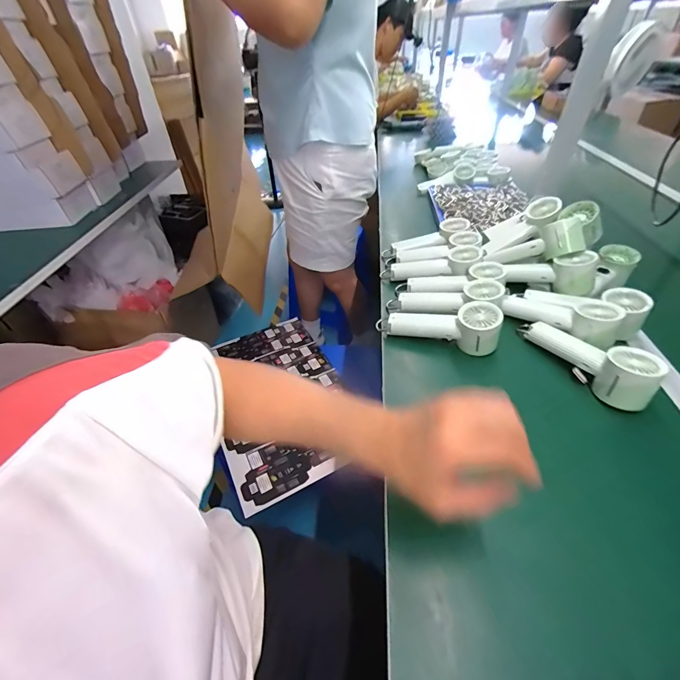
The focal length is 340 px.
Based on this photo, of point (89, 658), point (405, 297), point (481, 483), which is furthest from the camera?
point (405, 297)

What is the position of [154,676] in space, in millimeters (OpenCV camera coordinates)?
(-113, 204, 207)

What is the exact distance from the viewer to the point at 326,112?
844 millimetres

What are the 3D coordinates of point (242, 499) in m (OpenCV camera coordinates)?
(-0.244, 0.397, 0.852)

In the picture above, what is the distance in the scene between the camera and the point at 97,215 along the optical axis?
3.410 ft

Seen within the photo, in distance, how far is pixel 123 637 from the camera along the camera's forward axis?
18.5 centimetres

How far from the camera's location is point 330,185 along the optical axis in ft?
3.16

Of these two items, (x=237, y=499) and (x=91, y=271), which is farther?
(x=91, y=271)

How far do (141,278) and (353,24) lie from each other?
1259mm

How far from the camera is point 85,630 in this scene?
0.549ft

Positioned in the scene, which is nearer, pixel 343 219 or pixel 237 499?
pixel 237 499

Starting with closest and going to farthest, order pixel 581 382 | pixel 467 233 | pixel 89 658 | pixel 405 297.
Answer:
1. pixel 89 658
2. pixel 581 382
3. pixel 405 297
4. pixel 467 233

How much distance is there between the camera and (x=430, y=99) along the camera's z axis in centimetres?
237.5

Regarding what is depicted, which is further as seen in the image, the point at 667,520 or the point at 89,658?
the point at 667,520

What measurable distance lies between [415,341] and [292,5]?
1.935ft

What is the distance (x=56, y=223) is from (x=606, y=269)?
140.4 cm

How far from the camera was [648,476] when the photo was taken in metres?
0.42

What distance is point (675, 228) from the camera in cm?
98.8

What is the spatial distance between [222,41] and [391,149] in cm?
128.3

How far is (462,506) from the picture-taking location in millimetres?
295

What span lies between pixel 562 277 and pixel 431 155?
90.1 centimetres

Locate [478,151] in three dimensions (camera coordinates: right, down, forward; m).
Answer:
(0.497, -0.677, 1.229)

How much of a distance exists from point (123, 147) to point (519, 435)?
1648mm
